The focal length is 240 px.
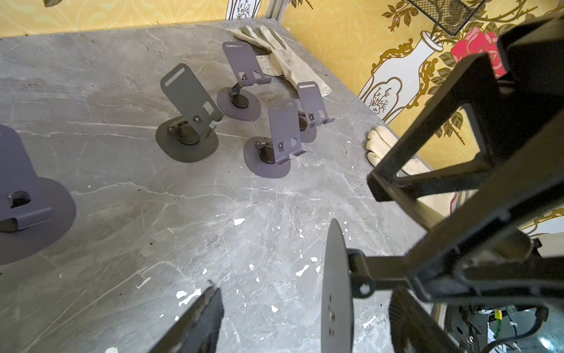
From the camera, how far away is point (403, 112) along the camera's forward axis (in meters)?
0.65

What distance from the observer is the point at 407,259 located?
0.306ft

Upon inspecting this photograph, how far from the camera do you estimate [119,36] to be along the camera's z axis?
445 mm

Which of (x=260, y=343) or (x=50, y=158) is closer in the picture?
(x=260, y=343)

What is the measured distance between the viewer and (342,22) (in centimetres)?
64.8

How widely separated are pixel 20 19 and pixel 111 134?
23.1cm

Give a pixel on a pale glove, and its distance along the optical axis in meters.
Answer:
(282, 58), 0.580 meters

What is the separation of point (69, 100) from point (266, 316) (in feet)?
1.22

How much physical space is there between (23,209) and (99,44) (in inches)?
12.29

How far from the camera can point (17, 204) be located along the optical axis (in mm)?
226

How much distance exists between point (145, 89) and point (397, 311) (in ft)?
1.47

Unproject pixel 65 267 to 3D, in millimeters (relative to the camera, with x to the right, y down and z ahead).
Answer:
(-207, 81, 257)

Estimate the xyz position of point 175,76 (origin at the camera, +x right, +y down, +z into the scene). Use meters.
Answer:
(-0.131, -0.117, 0.307)

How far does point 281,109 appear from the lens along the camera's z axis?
13.65 inches

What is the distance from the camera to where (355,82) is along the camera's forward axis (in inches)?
27.50

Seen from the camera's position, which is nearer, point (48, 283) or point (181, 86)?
point (48, 283)

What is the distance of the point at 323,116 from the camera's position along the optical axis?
459 millimetres

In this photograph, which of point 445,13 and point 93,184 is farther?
point 445,13

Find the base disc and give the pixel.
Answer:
(337, 302)
